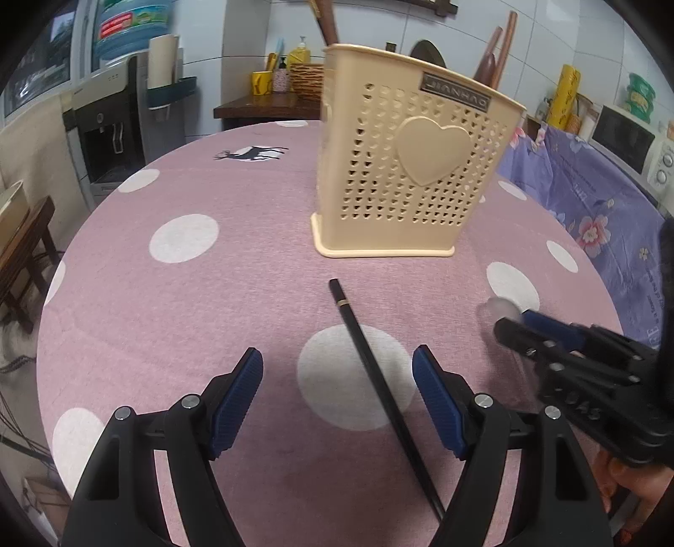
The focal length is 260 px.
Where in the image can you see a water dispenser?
(110, 126)

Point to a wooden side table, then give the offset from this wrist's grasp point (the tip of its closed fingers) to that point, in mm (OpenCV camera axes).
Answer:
(270, 105), offset (-204, -569, 499)

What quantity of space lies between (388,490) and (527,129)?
146.0cm

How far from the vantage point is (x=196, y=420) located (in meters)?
0.06

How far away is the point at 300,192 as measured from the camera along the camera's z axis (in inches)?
10.58

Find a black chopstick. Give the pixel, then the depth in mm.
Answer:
(375,370), 141 mm

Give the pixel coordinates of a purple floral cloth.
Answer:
(590, 198)

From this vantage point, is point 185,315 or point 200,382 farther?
point 185,315

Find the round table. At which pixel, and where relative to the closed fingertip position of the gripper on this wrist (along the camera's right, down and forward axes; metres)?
(190, 295), offset (-0.105, -0.026, 0.032)

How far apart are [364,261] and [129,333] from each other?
0.19 metres

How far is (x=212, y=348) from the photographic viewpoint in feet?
0.46

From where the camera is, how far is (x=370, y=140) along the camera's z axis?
0.441ft

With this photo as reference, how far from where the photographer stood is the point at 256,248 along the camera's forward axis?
20.2 cm

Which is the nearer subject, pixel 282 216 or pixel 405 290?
pixel 405 290

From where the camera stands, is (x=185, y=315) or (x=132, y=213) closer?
(x=185, y=315)

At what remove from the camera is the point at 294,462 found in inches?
4.14

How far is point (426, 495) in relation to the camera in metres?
0.10

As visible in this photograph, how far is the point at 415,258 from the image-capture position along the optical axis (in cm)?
21.9

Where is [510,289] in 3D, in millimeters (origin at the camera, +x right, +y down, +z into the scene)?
(169, 7, 211)

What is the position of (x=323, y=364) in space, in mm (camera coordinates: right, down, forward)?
(-8, 47, 145)

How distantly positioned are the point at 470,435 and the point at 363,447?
72 millimetres

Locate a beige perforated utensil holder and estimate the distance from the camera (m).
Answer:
(405, 168), 0.152 m

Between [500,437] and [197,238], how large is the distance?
0.790ft
